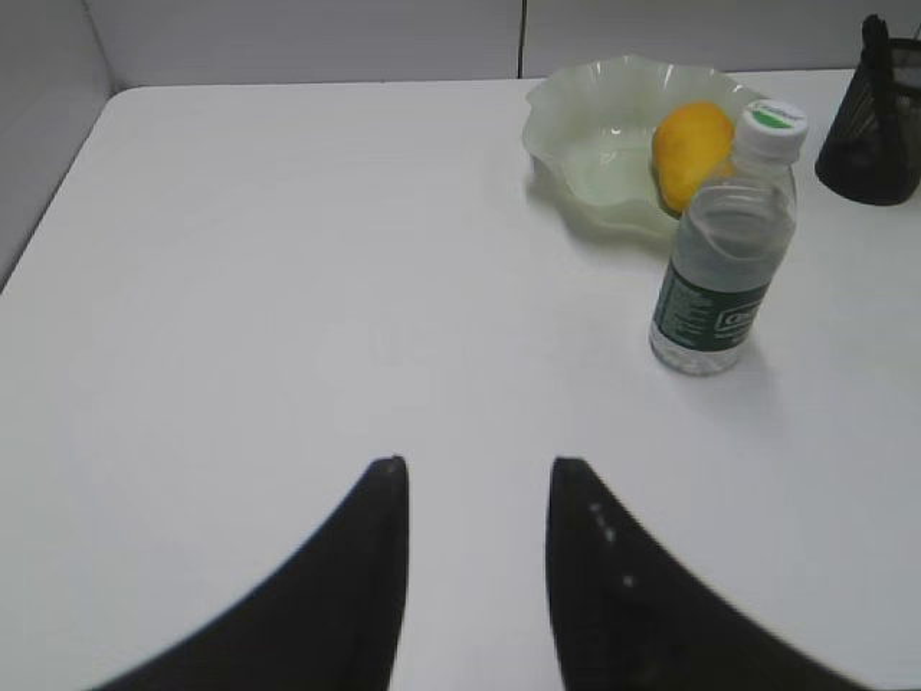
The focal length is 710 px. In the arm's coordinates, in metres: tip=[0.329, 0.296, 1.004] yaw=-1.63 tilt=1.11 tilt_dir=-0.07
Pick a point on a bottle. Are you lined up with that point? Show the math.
Bottle: at (737, 223)
Going straight down, the gripper lands: below the picture
Gap right in the picture ≈ 0.142 m
Gap up in the picture ≈ 0.231 m
Picture right, in the arm's axes = (cos(yaw), sin(yaw)) = (cos(-1.63), sin(-1.63)) = (-0.059, -0.998)
Picture up, in the arm's axes = (-sin(yaw), cos(yaw)) = (0.998, -0.059)
Move = gap right × picture right + gap up × picture up = 0.142 × (-0.059, -0.998) + 0.231 × (0.998, -0.059) = (0.222, -0.155) m
Goal = tip + move = (0.329, 0.296) + (0.222, -0.155) = (0.551, 0.141) m
Length of the move = √(0.222² + (-0.155)²) = 0.271 m
Lined up (within 0.02 m)? 0.271 ≥ 0.02, so no
